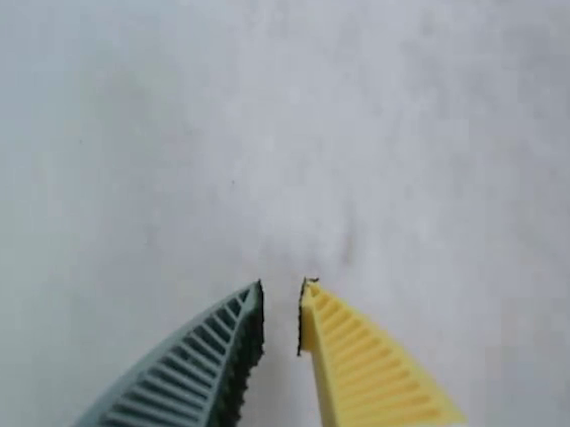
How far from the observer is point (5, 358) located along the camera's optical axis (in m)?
0.218

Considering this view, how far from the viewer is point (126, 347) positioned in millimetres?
199

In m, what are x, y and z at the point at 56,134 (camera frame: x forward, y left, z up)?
(0.241, 0.119, 0.041)

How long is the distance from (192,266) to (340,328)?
104 mm

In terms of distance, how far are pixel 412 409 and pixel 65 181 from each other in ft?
0.674

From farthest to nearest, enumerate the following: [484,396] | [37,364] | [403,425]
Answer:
1. [37,364]
2. [484,396]
3. [403,425]

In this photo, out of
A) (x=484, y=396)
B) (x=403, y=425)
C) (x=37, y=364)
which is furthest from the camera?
(x=37, y=364)

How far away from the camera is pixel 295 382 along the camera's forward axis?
0.570 ft

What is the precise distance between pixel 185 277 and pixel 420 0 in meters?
0.156

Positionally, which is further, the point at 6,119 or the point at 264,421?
the point at 6,119

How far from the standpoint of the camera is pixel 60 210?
9.02 inches

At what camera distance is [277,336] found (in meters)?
0.180

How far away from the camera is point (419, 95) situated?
0.184m

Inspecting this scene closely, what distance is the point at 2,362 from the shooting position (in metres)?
0.218

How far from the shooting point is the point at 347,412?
86mm

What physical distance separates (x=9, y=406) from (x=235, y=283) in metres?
0.123

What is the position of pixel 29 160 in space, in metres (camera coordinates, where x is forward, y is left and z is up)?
(0.243, 0.134, 0.028)

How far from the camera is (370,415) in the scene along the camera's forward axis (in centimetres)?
8.5

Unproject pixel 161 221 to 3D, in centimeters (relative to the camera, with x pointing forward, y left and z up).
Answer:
(20.9, 5.6, -0.3)

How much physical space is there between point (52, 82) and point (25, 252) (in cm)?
9.2

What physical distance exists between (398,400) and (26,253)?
0.207m

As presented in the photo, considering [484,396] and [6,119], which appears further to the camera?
[6,119]
